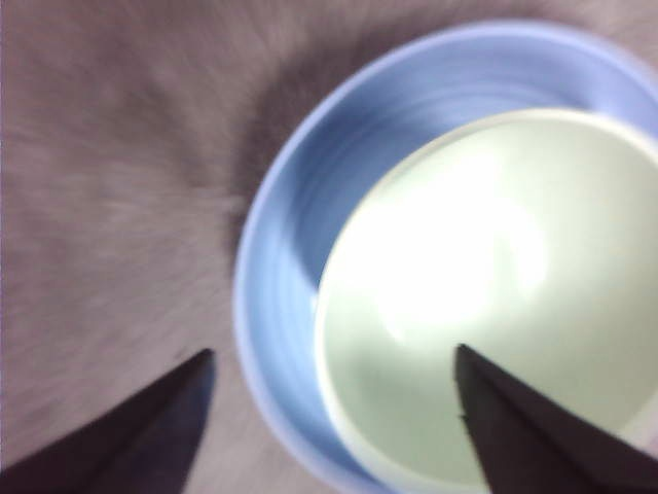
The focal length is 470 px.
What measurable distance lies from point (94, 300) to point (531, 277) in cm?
18.2

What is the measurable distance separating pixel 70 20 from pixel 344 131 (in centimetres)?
10.5

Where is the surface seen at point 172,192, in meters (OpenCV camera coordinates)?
(-0.065, -0.022, 0.186)

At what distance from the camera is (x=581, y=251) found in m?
0.183

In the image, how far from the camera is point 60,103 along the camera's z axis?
0.172 meters

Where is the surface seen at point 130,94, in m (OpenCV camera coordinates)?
(-0.077, -0.057, 0.175)

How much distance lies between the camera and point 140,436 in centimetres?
8.5

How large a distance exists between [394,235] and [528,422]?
0.112 m

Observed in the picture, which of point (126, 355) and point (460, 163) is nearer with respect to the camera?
point (460, 163)

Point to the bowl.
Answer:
(495, 298)

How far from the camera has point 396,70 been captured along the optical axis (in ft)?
0.547

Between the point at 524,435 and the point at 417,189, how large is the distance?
0.106 m

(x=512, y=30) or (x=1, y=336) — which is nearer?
(x=512, y=30)

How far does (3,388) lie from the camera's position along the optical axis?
0.644 feet

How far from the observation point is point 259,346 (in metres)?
0.189

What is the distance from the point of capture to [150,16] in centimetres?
16.9

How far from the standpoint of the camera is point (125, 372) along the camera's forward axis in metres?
0.201
